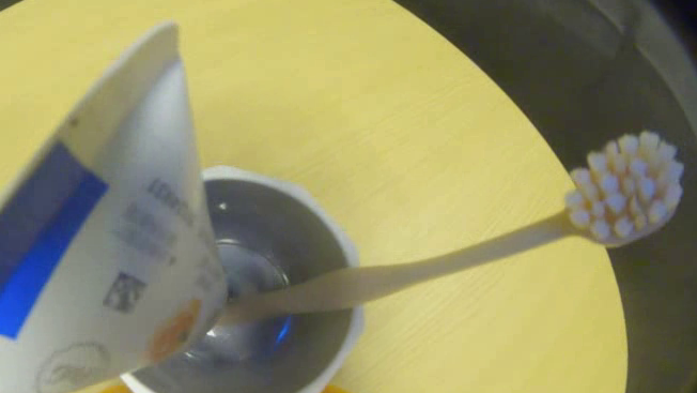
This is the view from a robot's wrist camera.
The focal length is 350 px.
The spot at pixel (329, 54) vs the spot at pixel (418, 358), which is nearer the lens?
the spot at pixel (418, 358)

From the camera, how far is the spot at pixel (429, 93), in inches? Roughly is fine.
about 12in

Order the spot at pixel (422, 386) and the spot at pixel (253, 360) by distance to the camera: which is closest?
the spot at pixel (253, 360)

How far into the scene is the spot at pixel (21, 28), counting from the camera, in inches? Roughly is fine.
about 8in

